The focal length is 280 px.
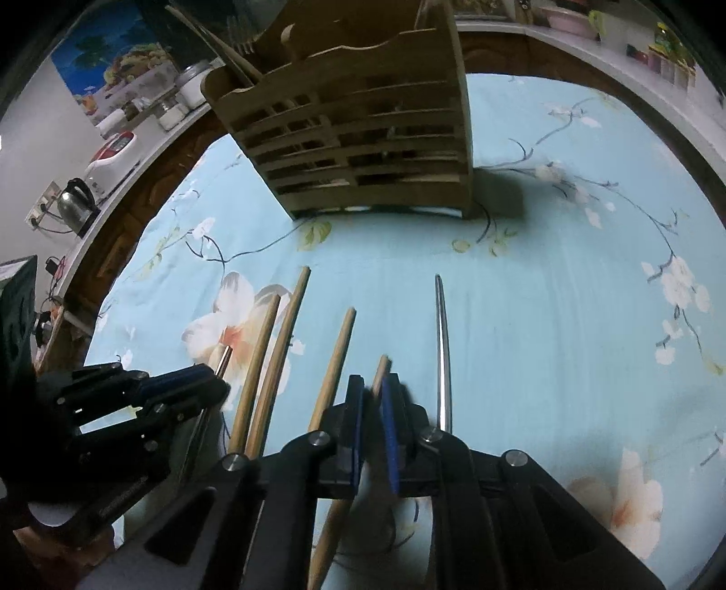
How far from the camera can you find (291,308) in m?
0.168

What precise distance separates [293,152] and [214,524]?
0.624ft

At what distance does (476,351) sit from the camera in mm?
124

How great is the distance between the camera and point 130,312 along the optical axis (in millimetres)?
244

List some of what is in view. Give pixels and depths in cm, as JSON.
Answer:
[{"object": "wooden chopstick", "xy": [380, 370], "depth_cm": 13.3}]

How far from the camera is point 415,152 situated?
5.42 inches

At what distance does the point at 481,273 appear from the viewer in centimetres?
14.2

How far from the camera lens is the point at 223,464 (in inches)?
2.57

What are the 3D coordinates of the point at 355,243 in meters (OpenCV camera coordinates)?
(-0.009, -0.045, 0.179)

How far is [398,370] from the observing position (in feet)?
0.431

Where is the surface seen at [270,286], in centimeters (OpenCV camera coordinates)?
(-6.8, -1.7, 18.4)

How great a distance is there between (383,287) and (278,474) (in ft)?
0.373

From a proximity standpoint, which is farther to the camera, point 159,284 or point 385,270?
point 159,284

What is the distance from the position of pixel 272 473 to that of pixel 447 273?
12.7cm

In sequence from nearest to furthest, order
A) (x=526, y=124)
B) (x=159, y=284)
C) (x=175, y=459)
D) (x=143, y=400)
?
(x=143, y=400) < (x=175, y=459) < (x=526, y=124) < (x=159, y=284)

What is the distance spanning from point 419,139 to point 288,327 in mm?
131

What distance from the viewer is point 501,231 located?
0.496ft

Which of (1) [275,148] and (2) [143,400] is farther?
(1) [275,148]
